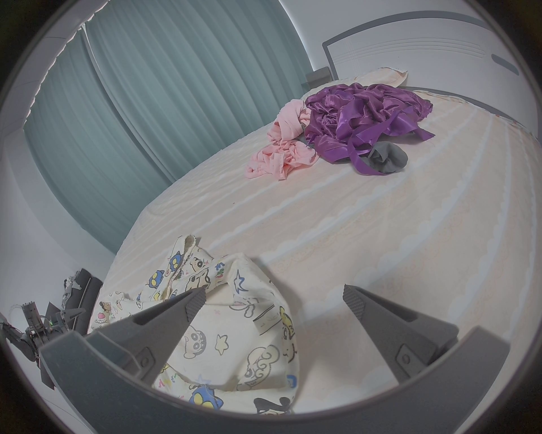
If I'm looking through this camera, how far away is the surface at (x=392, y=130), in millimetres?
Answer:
It's roughly 196 mm from the lens.
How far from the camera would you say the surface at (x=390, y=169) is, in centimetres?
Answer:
The depth is 17.4 cm.
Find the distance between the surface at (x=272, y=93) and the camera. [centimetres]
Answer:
It's roughly 110.1 cm from the lens.
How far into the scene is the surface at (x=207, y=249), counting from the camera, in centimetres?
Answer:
Estimated at 23.9 cm.
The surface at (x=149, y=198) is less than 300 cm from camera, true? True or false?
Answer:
True.
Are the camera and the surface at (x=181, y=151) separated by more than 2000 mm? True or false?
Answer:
False.
